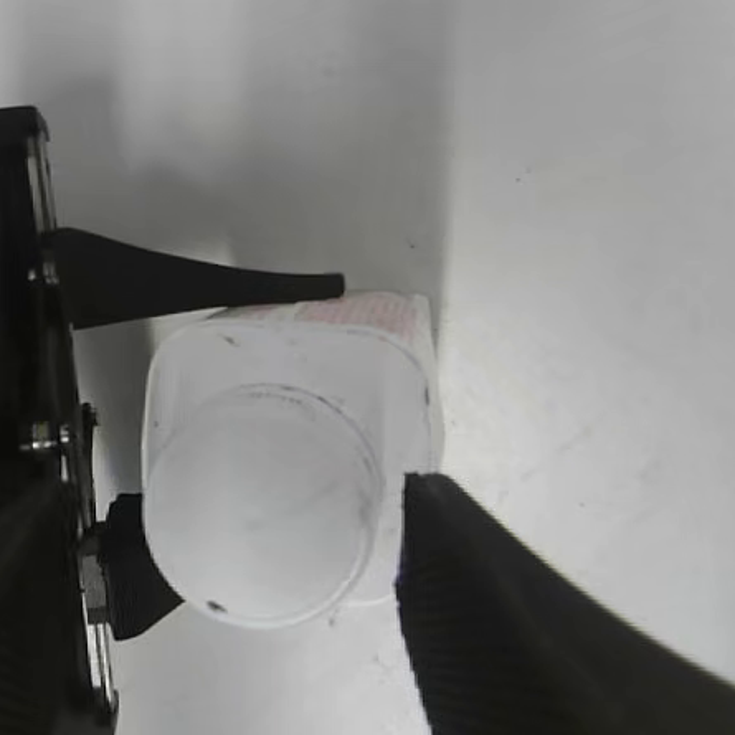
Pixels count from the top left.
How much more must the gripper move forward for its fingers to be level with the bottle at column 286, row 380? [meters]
0.025 meters
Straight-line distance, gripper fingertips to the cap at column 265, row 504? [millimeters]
6 millimeters
